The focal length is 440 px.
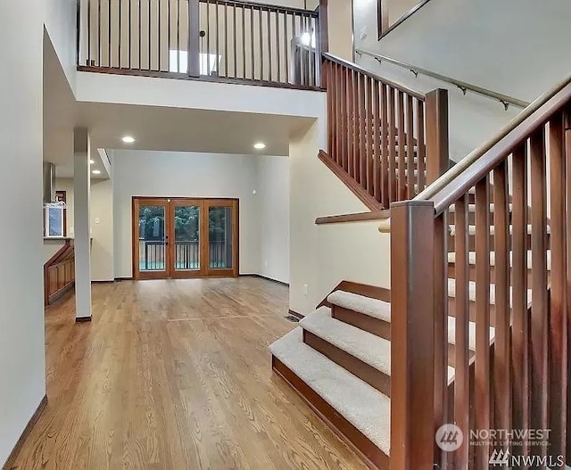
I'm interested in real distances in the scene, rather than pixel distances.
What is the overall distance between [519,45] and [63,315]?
17.8ft

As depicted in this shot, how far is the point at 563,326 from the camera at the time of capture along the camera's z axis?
1.47 meters

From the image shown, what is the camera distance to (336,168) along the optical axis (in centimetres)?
402

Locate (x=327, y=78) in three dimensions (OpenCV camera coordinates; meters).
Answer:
(0.43, -1.60, 4.47)

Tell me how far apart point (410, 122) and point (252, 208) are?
7.74 meters

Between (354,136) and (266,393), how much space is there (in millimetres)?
2264

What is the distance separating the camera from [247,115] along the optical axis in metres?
4.39

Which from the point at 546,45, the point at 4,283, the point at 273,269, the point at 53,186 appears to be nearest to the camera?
the point at 4,283

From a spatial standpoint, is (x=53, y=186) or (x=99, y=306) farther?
(x=53, y=186)

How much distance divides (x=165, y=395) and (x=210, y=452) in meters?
0.76

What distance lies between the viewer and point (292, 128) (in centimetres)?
494

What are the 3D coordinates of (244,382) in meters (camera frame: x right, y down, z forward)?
(-0.26, 0.94, 2.79)

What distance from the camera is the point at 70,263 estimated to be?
25.0 ft

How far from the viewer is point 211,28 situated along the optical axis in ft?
27.5

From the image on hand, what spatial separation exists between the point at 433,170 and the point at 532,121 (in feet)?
4.25

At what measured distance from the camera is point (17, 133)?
1.93 meters

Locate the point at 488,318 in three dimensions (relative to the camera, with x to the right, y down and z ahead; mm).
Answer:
(640, 264, 1380)

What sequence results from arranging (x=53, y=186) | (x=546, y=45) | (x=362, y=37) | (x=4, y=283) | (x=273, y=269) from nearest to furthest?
(x=4, y=283) < (x=546, y=45) < (x=362, y=37) < (x=53, y=186) < (x=273, y=269)

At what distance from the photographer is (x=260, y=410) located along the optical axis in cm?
234

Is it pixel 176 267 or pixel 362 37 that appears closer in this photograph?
pixel 362 37

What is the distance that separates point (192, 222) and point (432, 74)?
23.4ft

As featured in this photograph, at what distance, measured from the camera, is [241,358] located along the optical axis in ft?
10.9

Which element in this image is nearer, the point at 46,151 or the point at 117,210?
the point at 46,151
